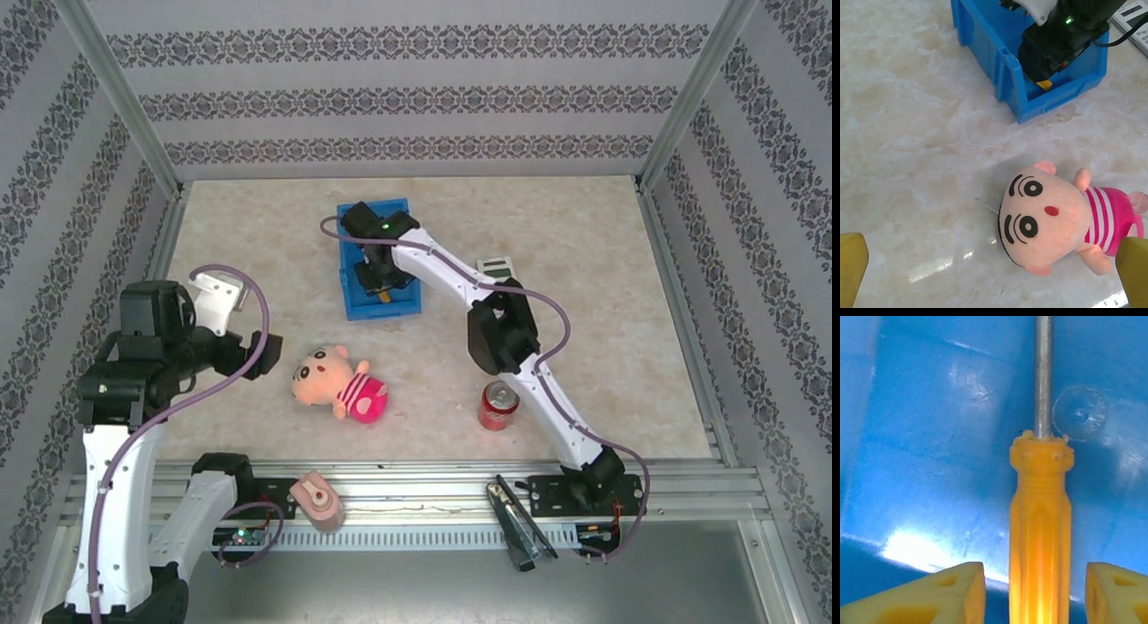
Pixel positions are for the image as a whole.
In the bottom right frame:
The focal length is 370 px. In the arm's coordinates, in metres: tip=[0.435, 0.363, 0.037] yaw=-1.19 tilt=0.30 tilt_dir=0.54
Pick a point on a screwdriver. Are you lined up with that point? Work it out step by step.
Screwdriver: at (1040, 539)
Going straight down, the gripper lands at: (1036, 565)
Offset right in the picture ≈ 0.001 m
Offset up in the picture ≈ 0.007 m
Picture right, in the arm's axes = (cos(yaw), sin(yaw)) = (cos(-1.19), sin(-1.19)) = (0.372, -0.928)
Picture up, in the arm's axes = (-sin(yaw), cos(yaw)) = (0.928, 0.372)
Move = offset right × picture right + offset up × picture up = 0.001 × (0.372, -0.928) + 0.007 × (0.928, 0.372) = (0.007, 0.002) m
Goal = tip + move = (0.435, 0.363) + (0.007, 0.002) = (0.442, 0.365) m
Distance to move = √(0.007² + 0.002²) = 0.007 m
Lined up (within 0.02 m)? 0.007 < 0.02, so yes
